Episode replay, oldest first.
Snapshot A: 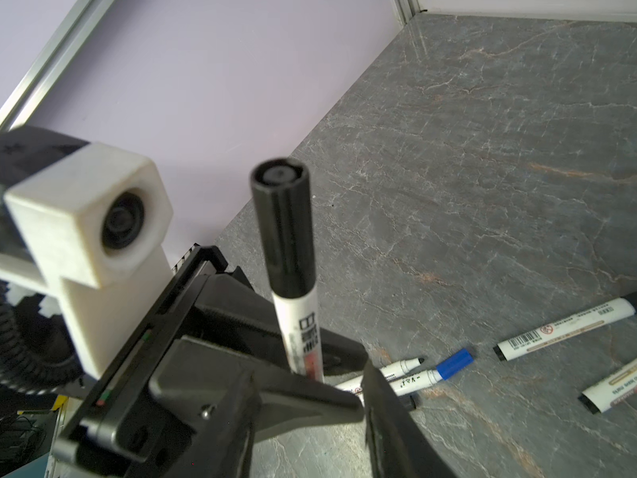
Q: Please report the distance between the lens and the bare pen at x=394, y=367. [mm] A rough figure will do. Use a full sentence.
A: The bare pen at x=394, y=367 lies at roughly 297mm from the camera.
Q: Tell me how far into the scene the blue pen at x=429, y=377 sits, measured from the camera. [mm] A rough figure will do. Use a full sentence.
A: The blue pen at x=429, y=377 is at a depth of 276mm.
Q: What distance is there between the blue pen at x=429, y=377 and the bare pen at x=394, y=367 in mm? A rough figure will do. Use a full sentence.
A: A string stretched from the blue pen at x=429, y=377 to the bare pen at x=394, y=367 would measure 36mm.
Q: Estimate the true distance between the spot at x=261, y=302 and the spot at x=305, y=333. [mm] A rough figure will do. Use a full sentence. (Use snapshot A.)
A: distance from the spot at x=261, y=302 to the spot at x=305, y=333 is roughly 45mm
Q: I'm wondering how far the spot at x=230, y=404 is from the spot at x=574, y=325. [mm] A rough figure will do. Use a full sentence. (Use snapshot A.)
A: Measured point to point, the spot at x=574, y=325 and the spot at x=230, y=404 are 287mm apart.
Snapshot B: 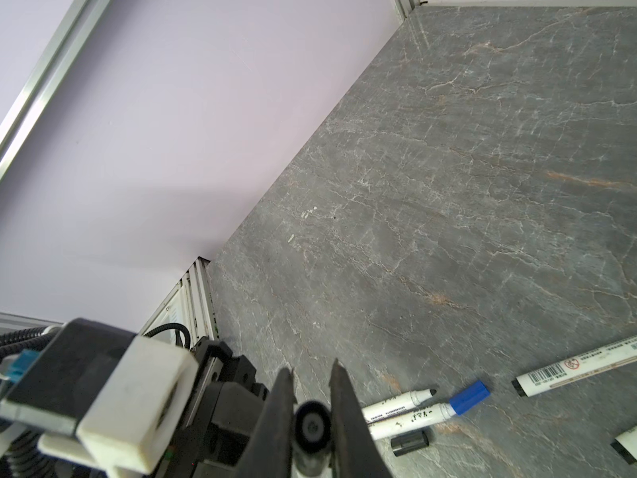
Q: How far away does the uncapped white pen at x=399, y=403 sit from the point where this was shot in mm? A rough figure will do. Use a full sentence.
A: Looking through the camera, the uncapped white pen at x=399, y=403 is about 281mm away.
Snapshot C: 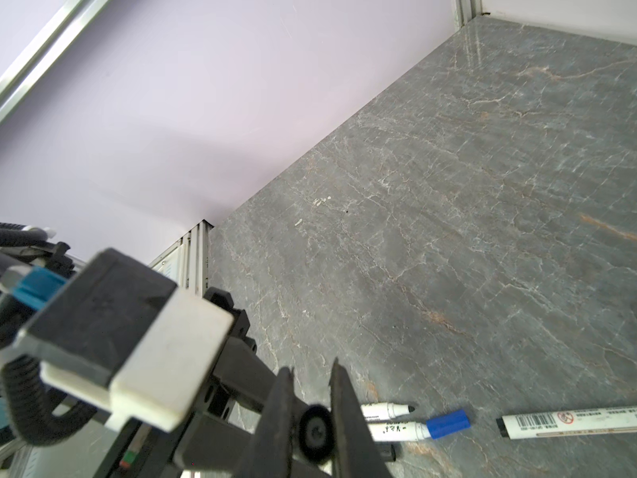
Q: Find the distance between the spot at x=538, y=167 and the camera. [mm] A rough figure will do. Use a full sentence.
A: The depth at the spot at x=538, y=167 is 315mm.
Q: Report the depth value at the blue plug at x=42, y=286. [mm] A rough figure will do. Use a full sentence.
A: The distance between the camera and the blue plug at x=42, y=286 comes out to 79mm.
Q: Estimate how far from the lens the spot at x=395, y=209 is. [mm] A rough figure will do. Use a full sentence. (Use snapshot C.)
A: By my estimate, the spot at x=395, y=209 is 389mm from the camera.
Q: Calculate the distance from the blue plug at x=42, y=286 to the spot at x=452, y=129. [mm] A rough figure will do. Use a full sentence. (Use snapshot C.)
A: The 3D distance between the blue plug at x=42, y=286 and the spot at x=452, y=129 comes to 465mm.
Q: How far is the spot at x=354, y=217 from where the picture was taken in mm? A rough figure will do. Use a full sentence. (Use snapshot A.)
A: The estimated depth of the spot at x=354, y=217 from the camera is 428mm.
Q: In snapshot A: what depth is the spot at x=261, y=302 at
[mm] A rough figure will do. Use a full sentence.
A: The estimated depth of the spot at x=261, y=302 from the camera is 130mm.
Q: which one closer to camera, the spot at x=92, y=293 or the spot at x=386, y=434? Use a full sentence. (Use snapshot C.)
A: For the spot at x=92, y=293 versus the spot at x=386, y=434, closer to the camera is the spot at x=92, y=293.
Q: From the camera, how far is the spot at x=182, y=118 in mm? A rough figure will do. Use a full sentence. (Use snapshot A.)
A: The camera sees the spot at x=182, y=118 at a depth of 511mm.
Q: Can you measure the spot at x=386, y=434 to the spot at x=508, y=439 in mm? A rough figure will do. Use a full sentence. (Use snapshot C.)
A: From the spot at x=386, y=434 to the spot at x=508, y=439 it is 97mm.
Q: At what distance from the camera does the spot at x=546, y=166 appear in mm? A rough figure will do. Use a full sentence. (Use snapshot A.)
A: The spot at x=546, y=166 lies at roughly 305mm from the camera.
